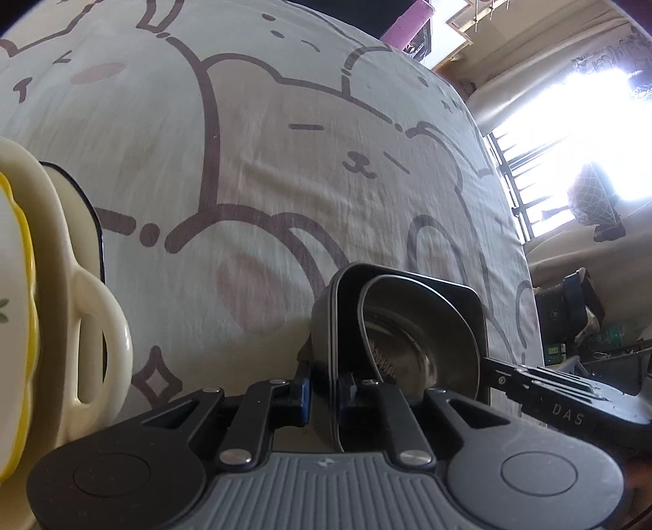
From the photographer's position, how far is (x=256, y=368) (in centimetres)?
16.9

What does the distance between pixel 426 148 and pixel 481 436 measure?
35.3cm

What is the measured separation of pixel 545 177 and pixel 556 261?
842 mm

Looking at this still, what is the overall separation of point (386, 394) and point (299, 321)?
0.346 ft

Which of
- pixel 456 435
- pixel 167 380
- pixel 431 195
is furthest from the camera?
pixel 431 195

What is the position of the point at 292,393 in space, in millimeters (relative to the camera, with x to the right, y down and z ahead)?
(-11, 32, 100)

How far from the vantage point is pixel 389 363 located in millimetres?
192

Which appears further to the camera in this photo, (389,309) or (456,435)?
(389,309)

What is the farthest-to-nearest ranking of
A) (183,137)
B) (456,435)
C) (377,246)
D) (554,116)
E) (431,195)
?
1. (554,116)
2. (431,195)
3. (377,246)
4. (183,137)
5. (456,435)

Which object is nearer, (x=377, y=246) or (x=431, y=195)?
(x=377, y=246)

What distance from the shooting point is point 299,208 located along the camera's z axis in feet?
0.692

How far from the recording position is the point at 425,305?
18.1 centimetres

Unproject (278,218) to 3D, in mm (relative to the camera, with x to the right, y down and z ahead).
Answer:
(-32, -54, 200)

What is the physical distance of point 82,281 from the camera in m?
0.081

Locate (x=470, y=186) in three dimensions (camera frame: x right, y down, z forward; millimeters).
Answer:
(198, -151, 361)

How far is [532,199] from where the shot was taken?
1997mm

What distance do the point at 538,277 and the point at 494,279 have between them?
74.93 inches

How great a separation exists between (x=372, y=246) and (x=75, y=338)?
20.9cm

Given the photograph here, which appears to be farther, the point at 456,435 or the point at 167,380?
the point at 167,380

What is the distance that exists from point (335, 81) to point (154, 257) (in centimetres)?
27.2

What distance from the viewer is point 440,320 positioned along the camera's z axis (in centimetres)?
18.4

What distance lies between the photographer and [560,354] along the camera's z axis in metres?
1.316

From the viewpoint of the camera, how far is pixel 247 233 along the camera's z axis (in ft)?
0.612
